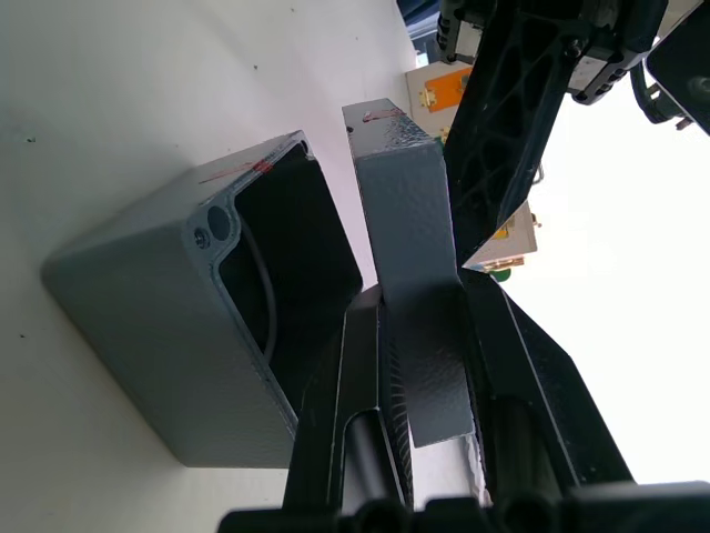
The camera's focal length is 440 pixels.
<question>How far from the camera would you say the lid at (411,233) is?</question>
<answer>8.3 centimetres</answer>
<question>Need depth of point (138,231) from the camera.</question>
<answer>8.5 centimetres</answer>
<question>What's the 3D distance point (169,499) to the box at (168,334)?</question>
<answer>5.0 centimetres</answer>
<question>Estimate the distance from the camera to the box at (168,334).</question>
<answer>9.2 centimetres</answer>
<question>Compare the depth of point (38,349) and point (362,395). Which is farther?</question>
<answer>point (38,349)</answer>
